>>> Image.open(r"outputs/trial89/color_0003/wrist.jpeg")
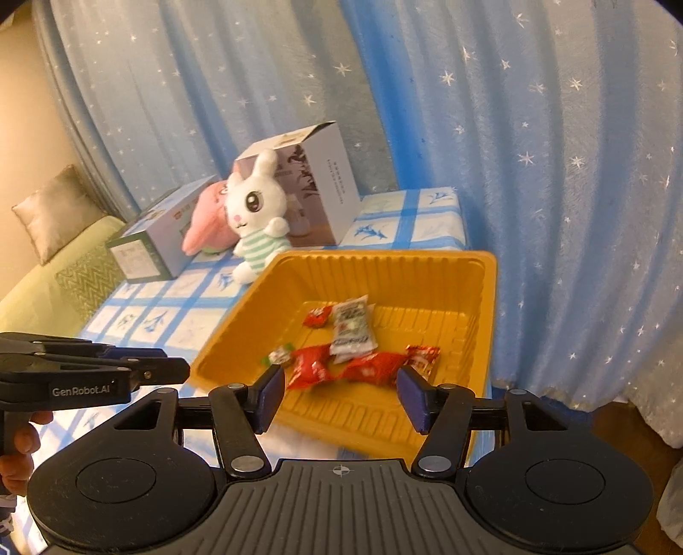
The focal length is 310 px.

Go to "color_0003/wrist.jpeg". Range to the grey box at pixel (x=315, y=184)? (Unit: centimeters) 46.1 centimeters
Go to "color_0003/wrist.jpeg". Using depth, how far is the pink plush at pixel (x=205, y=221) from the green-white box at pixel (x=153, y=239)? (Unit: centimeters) 12.4 centimeters
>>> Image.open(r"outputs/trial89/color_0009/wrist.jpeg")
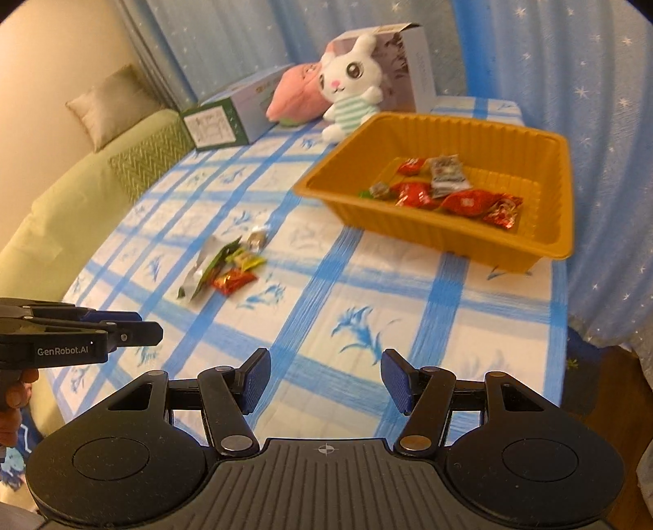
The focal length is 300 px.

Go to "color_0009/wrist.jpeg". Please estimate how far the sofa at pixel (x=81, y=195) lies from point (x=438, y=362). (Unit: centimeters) 159.6 centimeters
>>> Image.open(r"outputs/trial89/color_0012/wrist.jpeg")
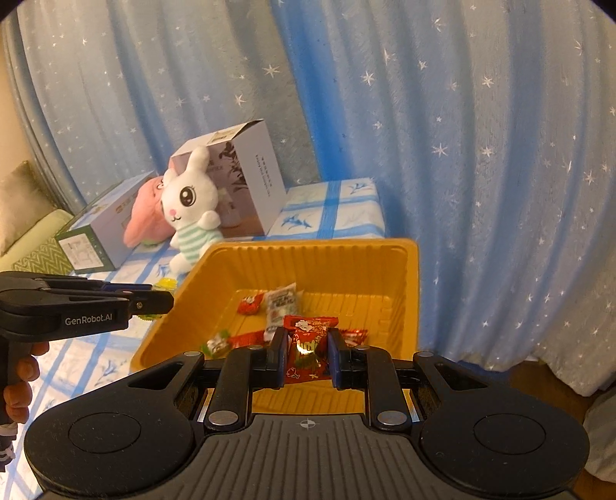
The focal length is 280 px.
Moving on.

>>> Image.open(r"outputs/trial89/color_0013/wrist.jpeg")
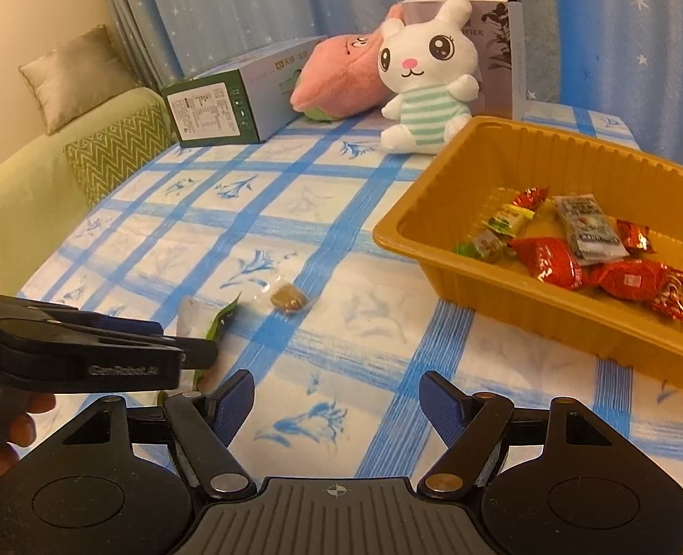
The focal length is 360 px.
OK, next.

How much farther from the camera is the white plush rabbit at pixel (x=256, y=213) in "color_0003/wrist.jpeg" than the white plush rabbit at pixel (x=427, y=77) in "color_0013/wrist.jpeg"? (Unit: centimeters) 9.2 centimeters
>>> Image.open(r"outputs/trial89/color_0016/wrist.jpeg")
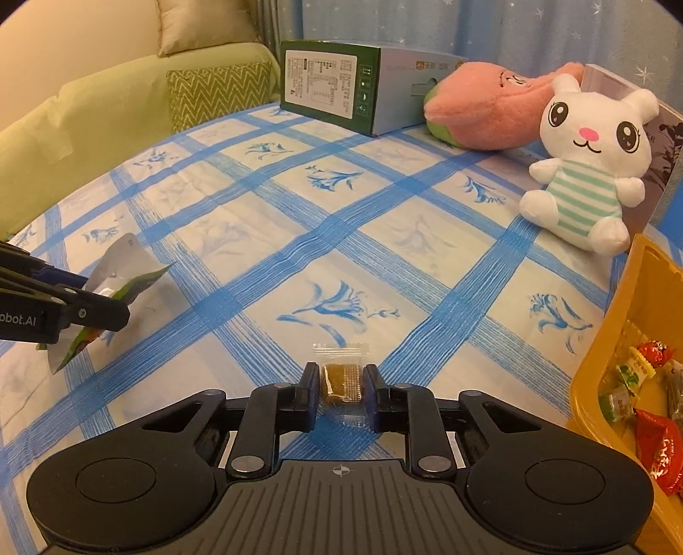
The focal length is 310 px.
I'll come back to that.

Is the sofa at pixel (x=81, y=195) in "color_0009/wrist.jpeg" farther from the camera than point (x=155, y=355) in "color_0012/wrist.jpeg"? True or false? true
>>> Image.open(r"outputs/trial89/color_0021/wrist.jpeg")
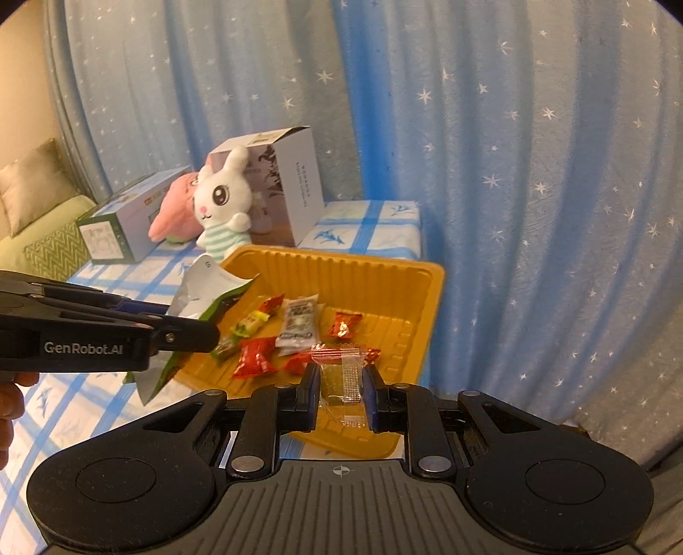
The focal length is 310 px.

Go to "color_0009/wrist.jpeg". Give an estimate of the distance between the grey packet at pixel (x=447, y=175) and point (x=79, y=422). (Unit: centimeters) 37.4 centimeters
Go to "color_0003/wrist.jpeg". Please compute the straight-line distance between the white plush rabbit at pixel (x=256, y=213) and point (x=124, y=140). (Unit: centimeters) 115.0 centimeters
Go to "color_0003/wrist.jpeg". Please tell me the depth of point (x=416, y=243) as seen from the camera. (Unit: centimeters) 46.7 centimeters
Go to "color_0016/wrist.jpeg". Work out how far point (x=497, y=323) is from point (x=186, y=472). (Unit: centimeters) 20.1 centimeters
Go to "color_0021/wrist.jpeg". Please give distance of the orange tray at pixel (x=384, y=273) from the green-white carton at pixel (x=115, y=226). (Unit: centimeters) 56.4 centimeters
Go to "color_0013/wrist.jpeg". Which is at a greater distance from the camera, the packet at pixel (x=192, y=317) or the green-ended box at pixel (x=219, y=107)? the green-ended box
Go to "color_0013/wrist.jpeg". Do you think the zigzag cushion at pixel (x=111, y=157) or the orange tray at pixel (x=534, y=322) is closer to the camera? the orange tray
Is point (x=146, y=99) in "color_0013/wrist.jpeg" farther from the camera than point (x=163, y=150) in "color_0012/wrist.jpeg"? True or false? true
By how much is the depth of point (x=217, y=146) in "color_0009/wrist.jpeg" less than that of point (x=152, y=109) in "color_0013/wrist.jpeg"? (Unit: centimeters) 48.6 centimeters
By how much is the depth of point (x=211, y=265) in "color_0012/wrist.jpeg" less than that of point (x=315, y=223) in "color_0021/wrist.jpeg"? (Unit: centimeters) 21.6 centimeters
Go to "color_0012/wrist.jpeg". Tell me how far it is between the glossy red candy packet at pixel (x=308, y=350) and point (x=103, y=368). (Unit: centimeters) 40.0 centimeters
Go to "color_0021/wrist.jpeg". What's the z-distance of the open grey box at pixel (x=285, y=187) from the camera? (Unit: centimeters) 48.3 centimeters
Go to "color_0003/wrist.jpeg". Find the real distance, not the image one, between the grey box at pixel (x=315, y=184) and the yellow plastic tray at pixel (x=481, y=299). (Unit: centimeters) 30.9 centimeters
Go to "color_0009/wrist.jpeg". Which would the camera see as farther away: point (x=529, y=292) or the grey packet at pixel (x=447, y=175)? the grey packet at pixel (x=447, y=175)
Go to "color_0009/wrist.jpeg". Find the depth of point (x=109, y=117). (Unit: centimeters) 110.7 centimeters
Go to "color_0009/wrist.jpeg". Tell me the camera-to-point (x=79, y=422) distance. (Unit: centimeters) 5.1 centimeters
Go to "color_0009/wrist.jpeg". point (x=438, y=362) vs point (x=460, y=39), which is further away point (x=460, y=39)
